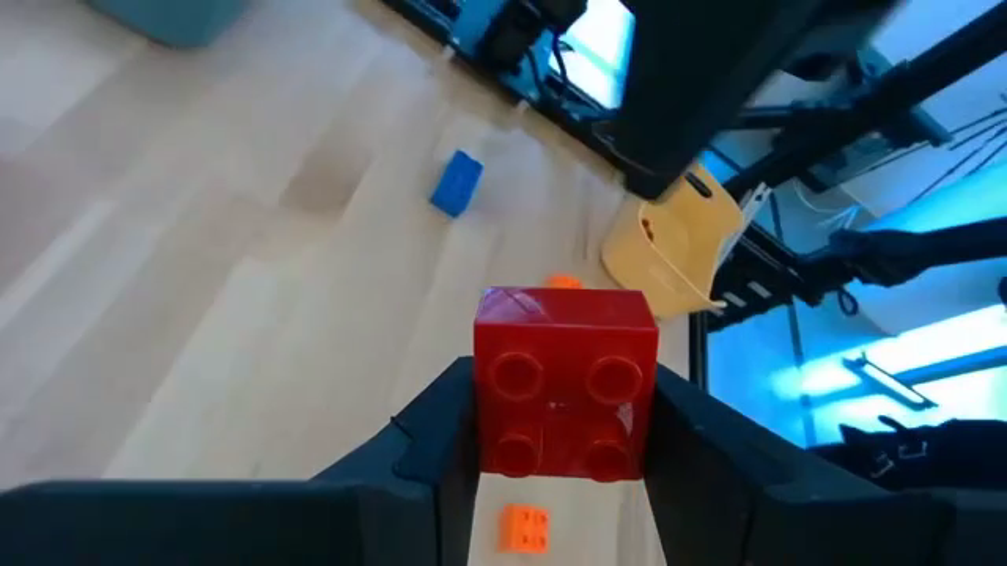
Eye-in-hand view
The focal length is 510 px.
From where the picture was taken, the red block at (564,338) is about 9 centimetres away.
A grasp on the red block at (564,338) requires a jaw opening of about 3 centimetres.
Seen from the camera, of the blue block at (457,187) and the orange brick at (523,518) the further one is the blue block.
